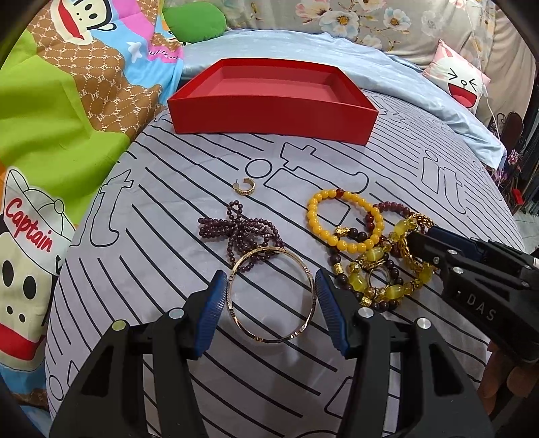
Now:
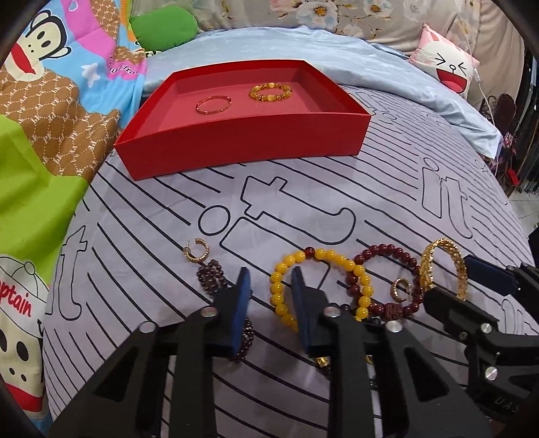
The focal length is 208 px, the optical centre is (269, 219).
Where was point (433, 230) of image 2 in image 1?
[431, 200]
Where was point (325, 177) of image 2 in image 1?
[345, 150]
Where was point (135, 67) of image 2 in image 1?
[172, 53]
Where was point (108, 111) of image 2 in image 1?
[151, 85]
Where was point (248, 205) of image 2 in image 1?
[286, 160]
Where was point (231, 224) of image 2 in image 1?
[273, 172]
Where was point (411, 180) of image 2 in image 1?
[413, 163]
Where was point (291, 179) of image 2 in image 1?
[319, 148]
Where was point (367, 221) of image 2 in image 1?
[377, 182]
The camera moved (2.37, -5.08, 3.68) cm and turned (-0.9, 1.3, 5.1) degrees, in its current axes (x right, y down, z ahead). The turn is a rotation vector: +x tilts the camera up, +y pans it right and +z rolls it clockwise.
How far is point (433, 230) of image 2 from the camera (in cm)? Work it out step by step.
Match in image 1: (431, 200)
Lens distortion: too large to triangulate
Depth ≈ 14.8 cm
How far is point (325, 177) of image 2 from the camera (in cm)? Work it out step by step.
Match in image 1: (345, 150)
Lens distortion: too large to triangulate
Depth ≈ 17.9 cm
